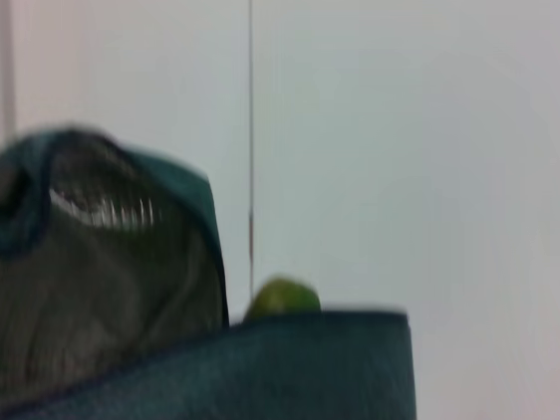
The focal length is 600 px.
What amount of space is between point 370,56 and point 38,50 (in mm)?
598

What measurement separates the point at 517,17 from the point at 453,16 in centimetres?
4.3

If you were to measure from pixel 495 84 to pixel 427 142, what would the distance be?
0.060 metres

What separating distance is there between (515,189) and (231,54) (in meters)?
0.294

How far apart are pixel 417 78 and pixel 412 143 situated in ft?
0.145

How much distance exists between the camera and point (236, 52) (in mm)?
543

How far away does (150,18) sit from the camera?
65.4 cm

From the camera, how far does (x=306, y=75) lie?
48.0cm

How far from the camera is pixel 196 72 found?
594 mm

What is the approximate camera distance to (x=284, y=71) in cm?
49.8

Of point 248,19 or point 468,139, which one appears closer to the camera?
point 468,139

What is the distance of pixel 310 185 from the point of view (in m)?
0.491

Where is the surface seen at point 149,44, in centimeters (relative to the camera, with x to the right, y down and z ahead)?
(-14.0, -17.9, 66.0)

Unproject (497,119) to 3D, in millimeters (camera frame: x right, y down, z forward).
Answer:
(133, -55, 365)

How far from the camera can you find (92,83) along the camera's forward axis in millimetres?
761

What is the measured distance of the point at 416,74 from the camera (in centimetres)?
40.3

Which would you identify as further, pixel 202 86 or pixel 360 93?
pixel 202 86

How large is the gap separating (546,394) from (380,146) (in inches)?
7.64

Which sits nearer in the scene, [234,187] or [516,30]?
[516,30]

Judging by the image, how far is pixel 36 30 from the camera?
0.860 meters

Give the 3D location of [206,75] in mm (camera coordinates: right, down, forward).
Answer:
(-70, -130, 582)
